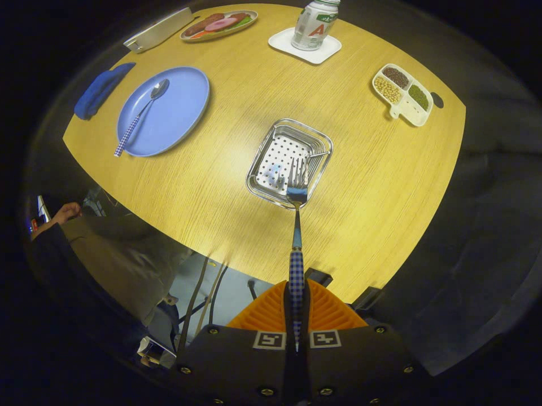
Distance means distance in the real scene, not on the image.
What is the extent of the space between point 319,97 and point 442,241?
43.9 cm

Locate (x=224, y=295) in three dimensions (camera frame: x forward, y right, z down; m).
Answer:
(1.100, -0.342, 0.718)

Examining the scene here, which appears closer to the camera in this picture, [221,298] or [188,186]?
[188,186]

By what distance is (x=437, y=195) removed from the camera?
0.308m

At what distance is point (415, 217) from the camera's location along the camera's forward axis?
1.053 feet

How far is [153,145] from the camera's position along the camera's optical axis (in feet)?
0.915

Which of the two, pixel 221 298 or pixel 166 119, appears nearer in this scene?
pixel 166 119

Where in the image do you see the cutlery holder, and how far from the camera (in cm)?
[285,162], 28.8 cm

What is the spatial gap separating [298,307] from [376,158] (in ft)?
1.024

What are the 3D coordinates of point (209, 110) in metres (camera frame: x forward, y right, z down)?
(0.279, -0.115, -0.188)

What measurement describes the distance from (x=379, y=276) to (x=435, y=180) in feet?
0.975

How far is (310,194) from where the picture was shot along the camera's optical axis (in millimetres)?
304

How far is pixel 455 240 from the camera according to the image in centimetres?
24.4

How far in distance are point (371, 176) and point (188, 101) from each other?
1.235 ft

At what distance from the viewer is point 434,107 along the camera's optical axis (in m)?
0.257

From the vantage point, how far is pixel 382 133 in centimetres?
28.2

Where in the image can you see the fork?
(297, 225)

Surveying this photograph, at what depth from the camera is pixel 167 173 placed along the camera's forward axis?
0.985ft

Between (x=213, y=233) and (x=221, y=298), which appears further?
(x=221, y=298)
